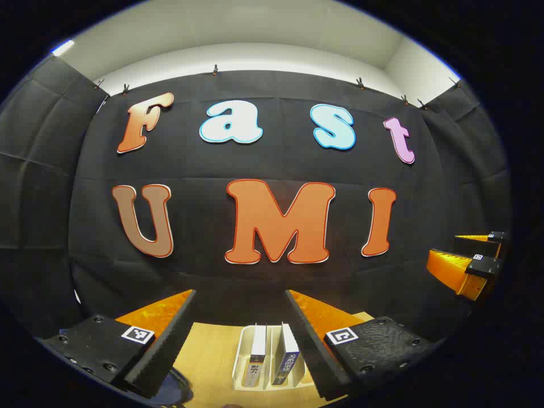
the surface at x=244, y=268 depth (from camera): 0.603 m
the surface at x=184, y=177 z-depth: 0.557 m
real distance the surface at x=162, y=211 to the surface at x=118, y=210: 0.237 m
range to the surface at x=90, y=217: 0.478 m
distance from camera to the surface at x=162, y=211: 0.539 m
camera range gap the surface at x=288, y=75 over the surface at x=118, y=210: 0.110 m
measured distance the surface at x=244, y=268 to the surface at x=242, y=296: 0.154 m
